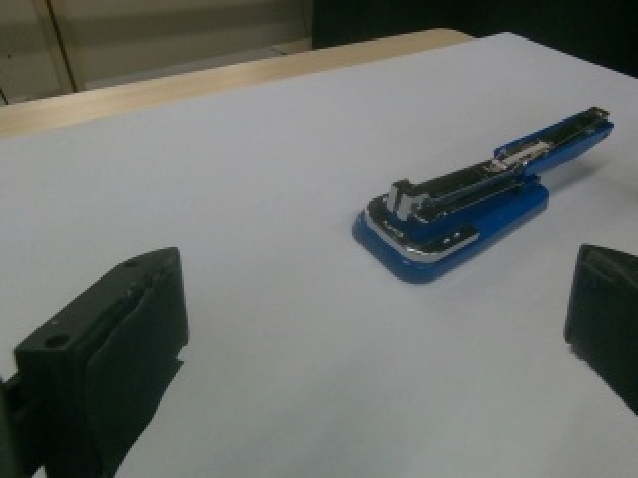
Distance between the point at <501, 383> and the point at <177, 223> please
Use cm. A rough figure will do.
18 centimeters
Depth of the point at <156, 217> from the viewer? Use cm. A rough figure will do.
25 centimeters
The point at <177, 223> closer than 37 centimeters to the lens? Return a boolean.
True
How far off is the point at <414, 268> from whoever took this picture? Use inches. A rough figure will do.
9 inches
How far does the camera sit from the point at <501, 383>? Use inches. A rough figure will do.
7 inches
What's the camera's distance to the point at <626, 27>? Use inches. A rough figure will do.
28 inches
